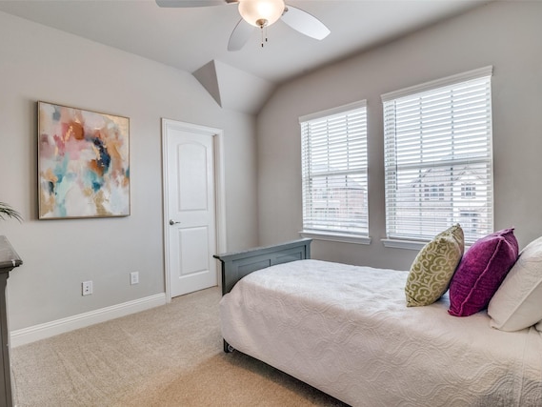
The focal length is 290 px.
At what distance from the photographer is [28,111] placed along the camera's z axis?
244 cm

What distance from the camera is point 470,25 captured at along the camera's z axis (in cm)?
257

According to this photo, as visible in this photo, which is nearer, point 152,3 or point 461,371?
point 461,371

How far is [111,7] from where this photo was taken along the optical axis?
7.62ft

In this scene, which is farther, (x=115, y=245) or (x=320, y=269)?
(x=115, y=245)

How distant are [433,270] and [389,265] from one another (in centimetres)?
165

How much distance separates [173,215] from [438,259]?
2.86m

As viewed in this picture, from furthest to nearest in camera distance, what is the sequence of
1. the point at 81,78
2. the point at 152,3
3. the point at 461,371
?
the point at 81,78 > the point at 152,3 > the point at 461,371

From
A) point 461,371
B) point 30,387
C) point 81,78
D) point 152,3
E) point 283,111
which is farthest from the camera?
point 283,111

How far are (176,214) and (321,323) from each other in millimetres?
2464

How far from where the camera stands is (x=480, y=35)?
2524mm

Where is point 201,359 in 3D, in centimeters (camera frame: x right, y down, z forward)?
(-51, 115, 213)

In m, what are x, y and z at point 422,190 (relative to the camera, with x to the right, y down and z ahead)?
(1.47, -0.13, 2.89)

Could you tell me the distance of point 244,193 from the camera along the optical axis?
4.26 metres

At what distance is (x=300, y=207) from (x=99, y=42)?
285cm

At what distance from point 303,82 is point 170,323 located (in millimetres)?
3212

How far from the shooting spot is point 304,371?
1691 millimetres

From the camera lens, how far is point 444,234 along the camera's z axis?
1.68 metres

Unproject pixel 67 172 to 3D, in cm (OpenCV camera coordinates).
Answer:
(-185, -28, 261)

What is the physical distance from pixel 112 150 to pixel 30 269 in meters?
1.28

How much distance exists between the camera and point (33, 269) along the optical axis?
245 centimetres

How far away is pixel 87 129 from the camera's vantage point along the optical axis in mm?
2742

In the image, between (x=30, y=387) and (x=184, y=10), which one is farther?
(x=184, y=10)
